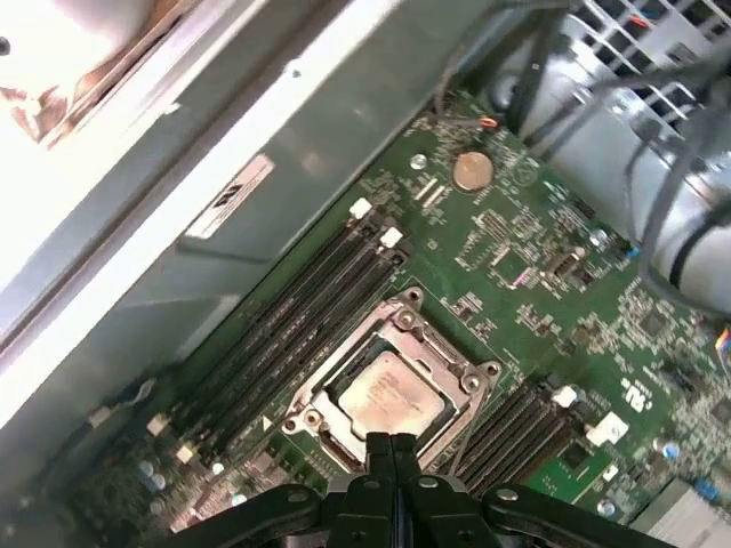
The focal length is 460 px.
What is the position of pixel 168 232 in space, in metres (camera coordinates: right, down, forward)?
(-0.038, -0.009, 0.089)

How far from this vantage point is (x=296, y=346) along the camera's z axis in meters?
0.236

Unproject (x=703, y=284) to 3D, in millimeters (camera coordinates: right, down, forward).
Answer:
(186, 3, 245)

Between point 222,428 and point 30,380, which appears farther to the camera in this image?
point 222,428

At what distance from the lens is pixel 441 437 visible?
0.769 feet

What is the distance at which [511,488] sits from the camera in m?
0.106

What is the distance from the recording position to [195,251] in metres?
0.138

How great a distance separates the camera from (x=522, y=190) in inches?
9.24

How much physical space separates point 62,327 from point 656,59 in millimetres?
259

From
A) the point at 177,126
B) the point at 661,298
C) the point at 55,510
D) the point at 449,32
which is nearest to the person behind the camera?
the point at 177,126

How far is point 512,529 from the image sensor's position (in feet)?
0.336

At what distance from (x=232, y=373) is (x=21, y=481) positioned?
3.74 inches

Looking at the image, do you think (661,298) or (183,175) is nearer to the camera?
(183,175)

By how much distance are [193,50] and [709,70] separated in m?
0.261

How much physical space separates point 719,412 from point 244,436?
0.247 m

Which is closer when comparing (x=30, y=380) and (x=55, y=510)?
(x=30, y=380)

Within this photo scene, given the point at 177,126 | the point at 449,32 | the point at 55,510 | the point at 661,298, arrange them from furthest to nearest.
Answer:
the point at 661,298 > the point at 55,510 > the point at 449,32 > the point at 177,126

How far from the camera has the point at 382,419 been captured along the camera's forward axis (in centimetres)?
22.8

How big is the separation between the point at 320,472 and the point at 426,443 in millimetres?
58

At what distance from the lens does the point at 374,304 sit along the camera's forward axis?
0.236 metres

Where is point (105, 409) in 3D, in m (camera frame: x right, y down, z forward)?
(-0.114, 0.058, 0.199)

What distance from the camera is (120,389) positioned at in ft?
0.655

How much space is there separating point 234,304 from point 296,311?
0.106ft
